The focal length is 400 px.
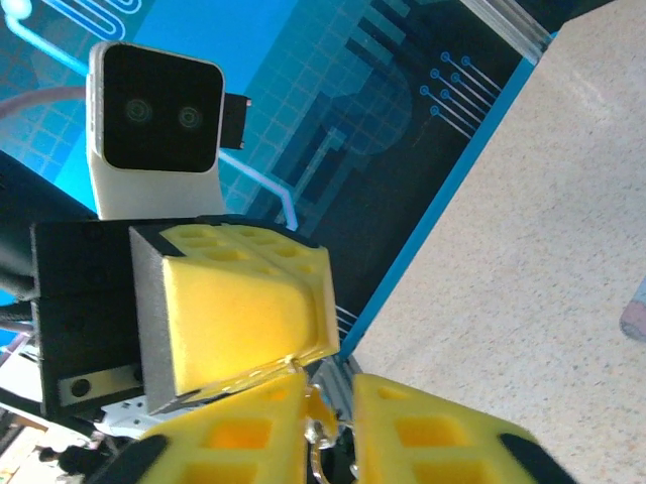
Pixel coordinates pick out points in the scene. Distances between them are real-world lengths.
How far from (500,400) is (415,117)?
54.1 cm

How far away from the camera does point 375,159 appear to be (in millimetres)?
762

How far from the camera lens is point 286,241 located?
0.416 ft

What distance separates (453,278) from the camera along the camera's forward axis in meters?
0.585

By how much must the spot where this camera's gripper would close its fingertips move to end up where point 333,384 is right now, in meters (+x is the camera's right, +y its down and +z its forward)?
(0.016, 0.224, 0.642)

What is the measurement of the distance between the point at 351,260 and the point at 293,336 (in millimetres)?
703

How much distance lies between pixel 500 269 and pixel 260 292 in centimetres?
48.2

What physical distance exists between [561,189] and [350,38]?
1.478ft

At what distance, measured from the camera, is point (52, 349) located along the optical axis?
126mm

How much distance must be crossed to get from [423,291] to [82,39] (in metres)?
0.683

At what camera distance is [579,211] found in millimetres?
445

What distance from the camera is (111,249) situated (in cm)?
13.6

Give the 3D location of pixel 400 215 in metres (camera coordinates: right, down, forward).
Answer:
(0.152, -0.062, 0.794)

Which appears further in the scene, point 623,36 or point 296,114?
point 296,114

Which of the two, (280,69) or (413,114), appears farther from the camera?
(413,114)

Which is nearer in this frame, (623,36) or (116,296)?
(116,296)

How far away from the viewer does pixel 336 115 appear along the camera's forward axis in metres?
0.732

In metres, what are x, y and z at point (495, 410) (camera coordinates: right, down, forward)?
(0.176, 0.171, 0.406)

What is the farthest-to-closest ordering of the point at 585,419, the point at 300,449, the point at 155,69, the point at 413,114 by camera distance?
the point at 413,114 → the point at 585,419 → the point at 155,69 → the point at 300,449

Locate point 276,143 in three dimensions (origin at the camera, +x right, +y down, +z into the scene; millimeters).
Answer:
(-88, -187, 721)

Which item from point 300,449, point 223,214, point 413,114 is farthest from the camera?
point 413,114

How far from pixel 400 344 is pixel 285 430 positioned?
0.577 m

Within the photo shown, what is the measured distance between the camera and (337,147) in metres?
0.744

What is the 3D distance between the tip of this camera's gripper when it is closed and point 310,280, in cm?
2.7

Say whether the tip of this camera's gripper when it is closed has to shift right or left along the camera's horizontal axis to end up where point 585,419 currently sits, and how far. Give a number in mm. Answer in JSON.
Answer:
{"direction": "right", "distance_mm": 217}

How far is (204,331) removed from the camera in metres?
0.095

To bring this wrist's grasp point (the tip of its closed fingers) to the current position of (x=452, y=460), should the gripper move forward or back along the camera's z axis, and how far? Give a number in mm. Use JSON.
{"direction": "back", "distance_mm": 35}
